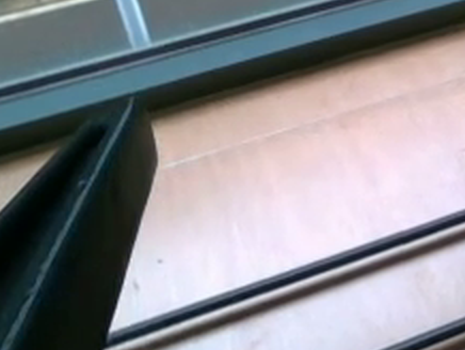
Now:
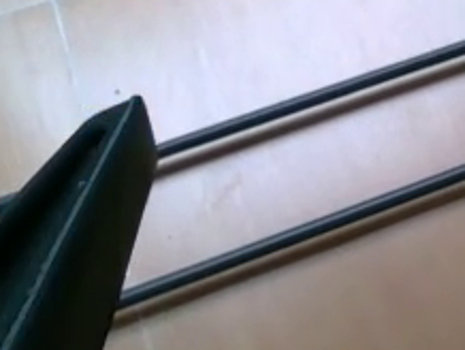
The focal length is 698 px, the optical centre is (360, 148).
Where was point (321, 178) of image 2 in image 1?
[337, 333]
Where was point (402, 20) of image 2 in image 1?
[406, 196]
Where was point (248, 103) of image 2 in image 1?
[273, 269]
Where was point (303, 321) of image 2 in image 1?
out of view
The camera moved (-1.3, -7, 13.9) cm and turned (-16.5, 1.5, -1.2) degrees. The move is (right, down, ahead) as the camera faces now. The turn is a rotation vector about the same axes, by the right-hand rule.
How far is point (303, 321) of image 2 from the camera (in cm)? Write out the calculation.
Same point in image 1: out of view, so can't triangulate
Estimated depth ≈ 83.8 cm
